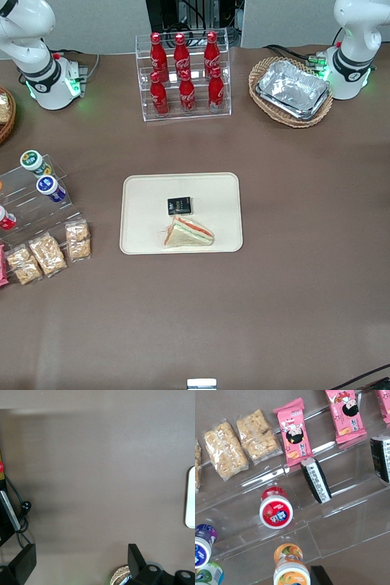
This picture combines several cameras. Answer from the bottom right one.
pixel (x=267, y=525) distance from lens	394 millimeters
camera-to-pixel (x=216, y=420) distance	504 millimeters
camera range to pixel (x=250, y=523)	568 millimeters
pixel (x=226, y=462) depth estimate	484 millimeters
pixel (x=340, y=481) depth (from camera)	564 millimeters
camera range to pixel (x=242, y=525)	566 millimeters
